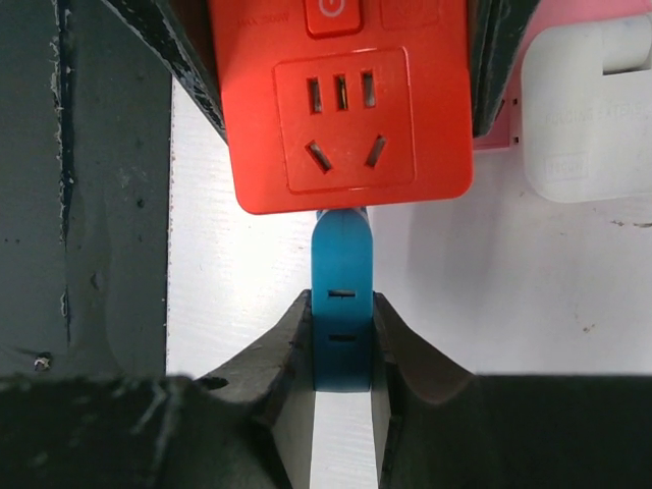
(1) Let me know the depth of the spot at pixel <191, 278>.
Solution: 23.7 centimeters
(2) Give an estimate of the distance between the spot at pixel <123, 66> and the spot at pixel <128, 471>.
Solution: 23.4 centimeters
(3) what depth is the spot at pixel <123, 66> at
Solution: 22.3 centimeters
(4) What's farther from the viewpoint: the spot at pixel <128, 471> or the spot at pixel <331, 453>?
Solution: the spot at pixel <331, 453>
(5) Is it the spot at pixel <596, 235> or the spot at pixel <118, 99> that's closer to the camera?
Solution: the spot at pixel <596, 235>
